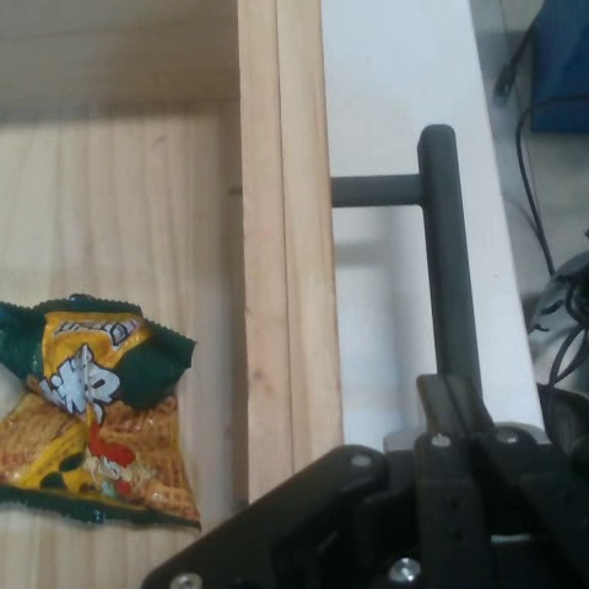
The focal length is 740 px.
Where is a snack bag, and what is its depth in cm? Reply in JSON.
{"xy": [86, 450], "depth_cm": 28.7}
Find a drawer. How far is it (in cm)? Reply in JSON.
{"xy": [127, 150], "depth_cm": 35.7}
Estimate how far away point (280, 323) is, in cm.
24.1
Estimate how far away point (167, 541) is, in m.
0.30
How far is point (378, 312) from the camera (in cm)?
34.7
